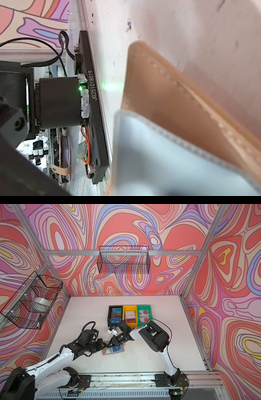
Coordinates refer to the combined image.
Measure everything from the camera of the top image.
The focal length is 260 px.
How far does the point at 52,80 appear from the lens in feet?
1.100

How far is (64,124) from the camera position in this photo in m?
0.343

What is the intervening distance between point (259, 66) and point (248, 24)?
0.013 metres

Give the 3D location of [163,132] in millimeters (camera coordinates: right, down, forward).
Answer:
(11, 11, 86)

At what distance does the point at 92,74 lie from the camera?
1.131 feet

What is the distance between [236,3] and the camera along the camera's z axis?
8.1 centimetres

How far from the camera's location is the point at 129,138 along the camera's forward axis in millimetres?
100

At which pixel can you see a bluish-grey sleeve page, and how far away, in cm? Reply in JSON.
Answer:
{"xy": [197, 177], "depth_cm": 8.1}

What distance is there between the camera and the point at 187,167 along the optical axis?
3.25 inches

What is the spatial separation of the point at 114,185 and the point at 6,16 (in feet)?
1.929

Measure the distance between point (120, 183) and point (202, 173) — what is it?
0.047 meters

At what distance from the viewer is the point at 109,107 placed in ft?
0.912

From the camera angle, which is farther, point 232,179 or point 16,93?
point 16,93

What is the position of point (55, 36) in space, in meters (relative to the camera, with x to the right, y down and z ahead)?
(-0.188, -0.149, 0.667)

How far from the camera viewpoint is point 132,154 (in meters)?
0.102

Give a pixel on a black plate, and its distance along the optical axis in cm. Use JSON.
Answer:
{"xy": [94, 106], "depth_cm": 32.1}

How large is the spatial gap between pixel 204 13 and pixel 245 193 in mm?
64
